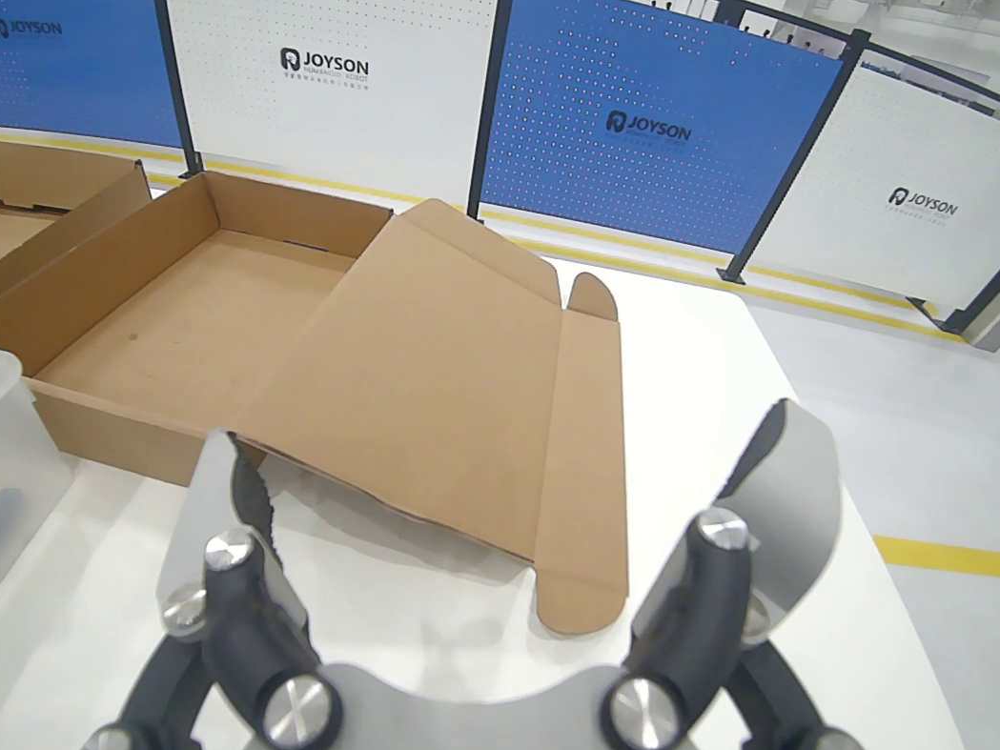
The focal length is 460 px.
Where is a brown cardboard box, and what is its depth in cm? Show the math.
Position in the image: (411, 354)
Edge pixels: (64, 256), (622, 462)
Apparent size = √((622 − 64)² + (462 − 256)²) = 595 px
True size ≈ 48.3 cm
Distance from the camera = focal length × true size ÷ apparent size = 460 × 48.3 ÷ 595 = 37.3 cm
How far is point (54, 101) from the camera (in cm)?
212.3
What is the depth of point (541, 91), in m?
1.997
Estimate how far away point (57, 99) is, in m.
2.117
